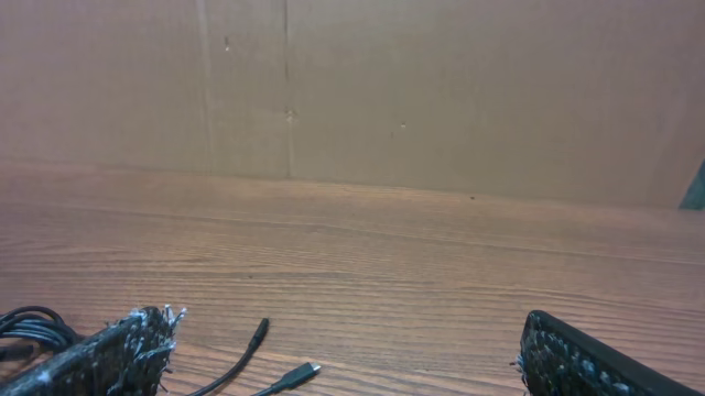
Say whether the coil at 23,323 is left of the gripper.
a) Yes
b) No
a)
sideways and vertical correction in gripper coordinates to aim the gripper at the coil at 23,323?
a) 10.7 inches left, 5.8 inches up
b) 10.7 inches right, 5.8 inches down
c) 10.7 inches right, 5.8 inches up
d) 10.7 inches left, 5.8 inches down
d)
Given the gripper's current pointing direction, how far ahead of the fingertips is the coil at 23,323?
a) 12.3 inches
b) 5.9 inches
b)
